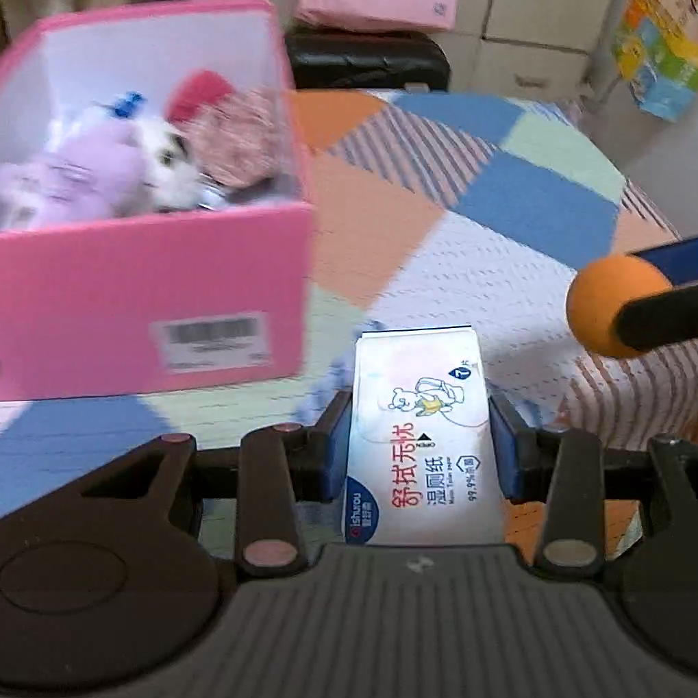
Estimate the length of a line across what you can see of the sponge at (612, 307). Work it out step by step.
Physical span ≈ 4.2 cm
Edge pixels: (597, 354), (631, 255)
Span in the image = sqrt((631 - 597)^2 + (354 - 255)^2) = 105 px
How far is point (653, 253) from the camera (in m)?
0.216
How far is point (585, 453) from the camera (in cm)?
9.2
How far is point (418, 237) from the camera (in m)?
0.346
